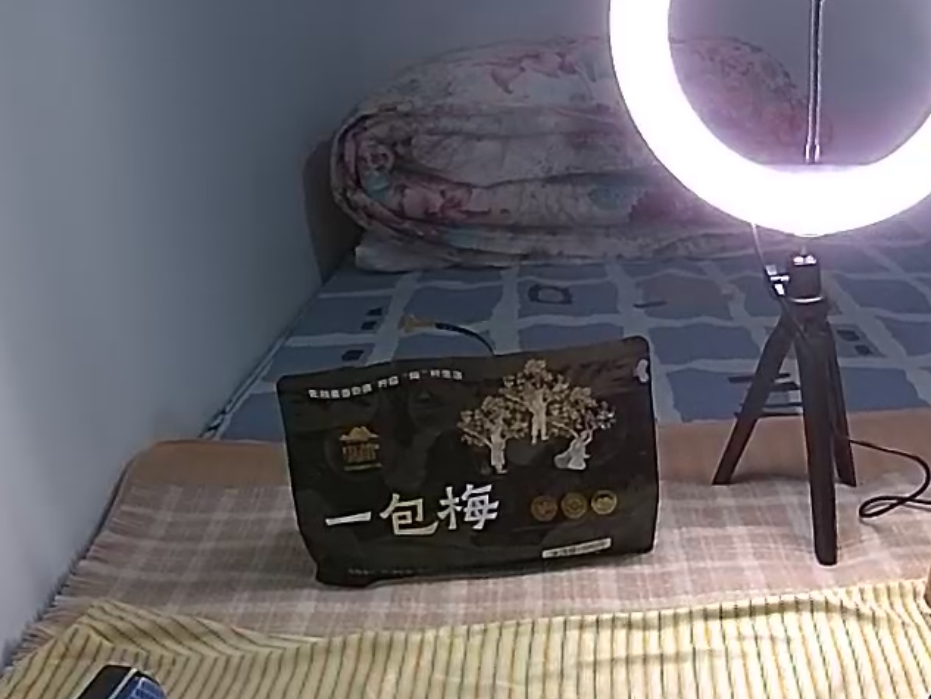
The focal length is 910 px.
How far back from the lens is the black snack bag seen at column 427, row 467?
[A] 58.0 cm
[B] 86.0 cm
[A] 58.0 cm
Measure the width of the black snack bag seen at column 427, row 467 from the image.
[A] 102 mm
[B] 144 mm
[B] 144 mm
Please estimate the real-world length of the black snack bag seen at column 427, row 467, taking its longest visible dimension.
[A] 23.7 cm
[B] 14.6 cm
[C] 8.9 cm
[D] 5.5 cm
[A] 23.7 cm
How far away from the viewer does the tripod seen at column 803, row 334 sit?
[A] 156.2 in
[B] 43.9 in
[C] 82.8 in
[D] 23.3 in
[D] 23.3 in
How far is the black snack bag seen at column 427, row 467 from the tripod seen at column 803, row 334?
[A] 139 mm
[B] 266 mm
[B] 266 mm
